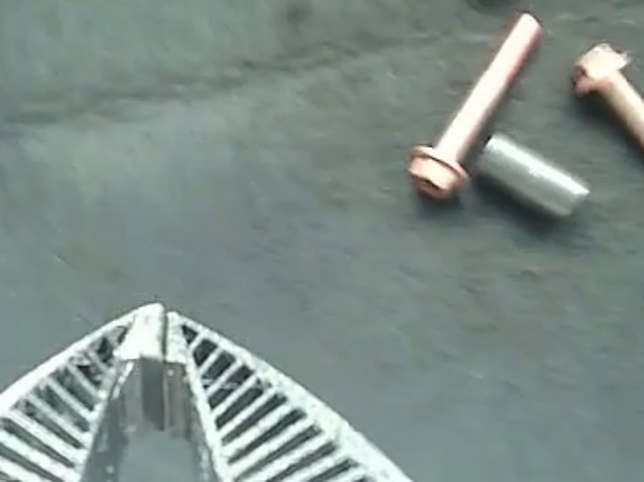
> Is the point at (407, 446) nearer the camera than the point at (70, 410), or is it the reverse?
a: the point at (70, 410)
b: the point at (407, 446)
a
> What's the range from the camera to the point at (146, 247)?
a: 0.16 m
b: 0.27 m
b
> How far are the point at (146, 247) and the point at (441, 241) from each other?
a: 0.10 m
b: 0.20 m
a
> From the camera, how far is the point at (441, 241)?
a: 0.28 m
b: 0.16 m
a
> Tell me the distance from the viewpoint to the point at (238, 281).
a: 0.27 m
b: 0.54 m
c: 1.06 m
a
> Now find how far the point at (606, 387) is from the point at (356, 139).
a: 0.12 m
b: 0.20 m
a
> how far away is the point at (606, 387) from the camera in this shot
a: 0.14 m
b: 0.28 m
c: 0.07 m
b
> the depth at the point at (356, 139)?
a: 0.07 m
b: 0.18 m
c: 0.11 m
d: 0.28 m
d
